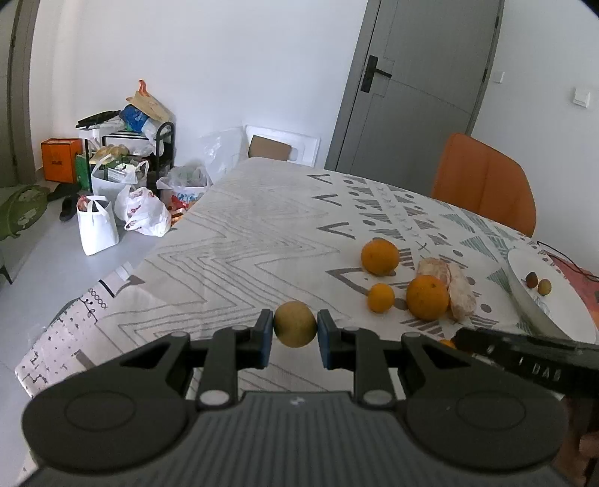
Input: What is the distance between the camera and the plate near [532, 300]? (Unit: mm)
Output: About 234 mm.
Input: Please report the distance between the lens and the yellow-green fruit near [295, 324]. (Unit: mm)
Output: About 140 mm.
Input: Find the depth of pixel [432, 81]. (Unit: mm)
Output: About 1309 mm.
